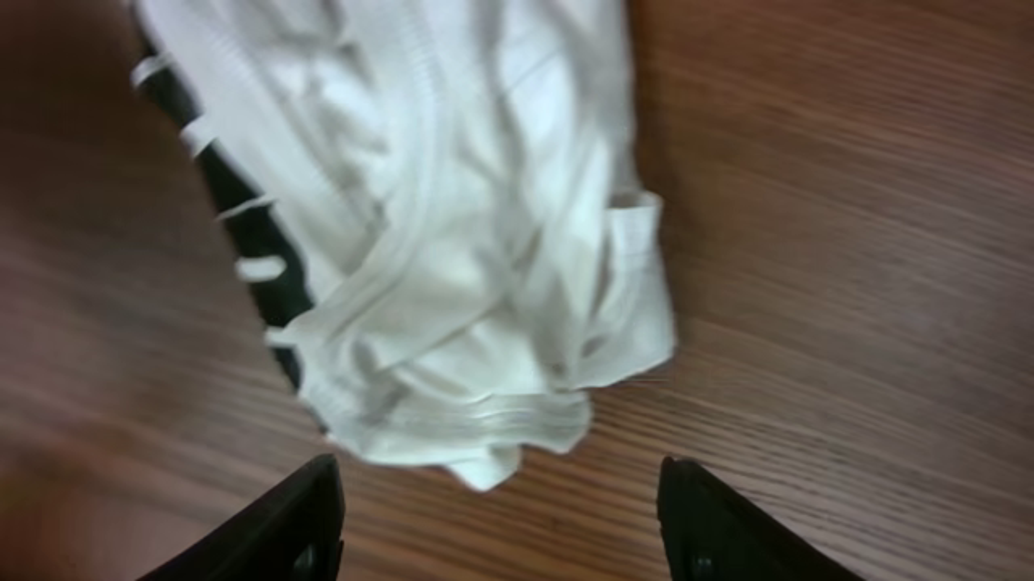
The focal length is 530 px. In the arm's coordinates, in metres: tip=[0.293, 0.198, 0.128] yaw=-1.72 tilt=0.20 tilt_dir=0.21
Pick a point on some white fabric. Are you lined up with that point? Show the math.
White fabric: pixel (449, 144)
Going straight down, the gripper lands at: (530, 338)
Error right in the image ~ -0.026 m
Error up in the image ~ 0.061 m
Image right, in the arm's axes = (cos(yaw), sin(yaw)) = (cos(-1.72), sin(-1.72)) = (-0.149, -0.989)
Image up, in the arm's axes = (-sin(yaw), cos(yaw)) = (0.989, -0.149)
Move = error right * image right + error up * image up = -0.026 * (-0.149, -0.989) + 0.061 * (0.989, -0.149) = (0.064, 0.017) m
Goal = tip + move = (0.293, 0.198) + (0.064, 0.017) = (0.357, 0.215) m
Distance to move = sqrt(0.064**2 + 0.017**2) = 0.066 m
Lined up (within 0.02 m)? 0.066 >= 0.02, so no
